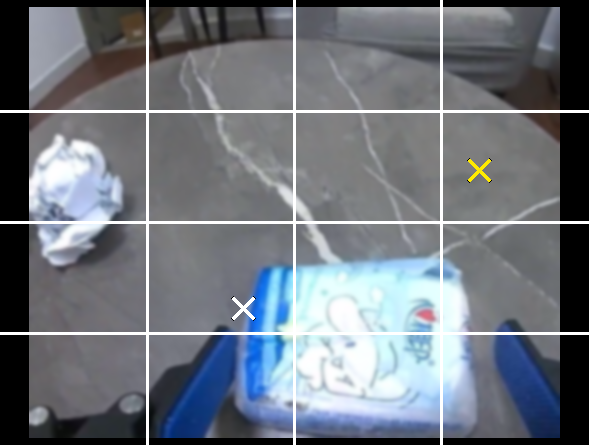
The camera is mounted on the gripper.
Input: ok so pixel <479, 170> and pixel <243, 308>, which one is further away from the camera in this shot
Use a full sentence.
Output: Of pixel <479, 170> and pixel <243, 308>, the one with the larger depth is pixel <479, 170>.
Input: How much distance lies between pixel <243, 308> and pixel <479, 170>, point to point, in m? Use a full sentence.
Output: The 3D distance between pixel <243, 308> and pixel <479, 170> comes to 0.133m.
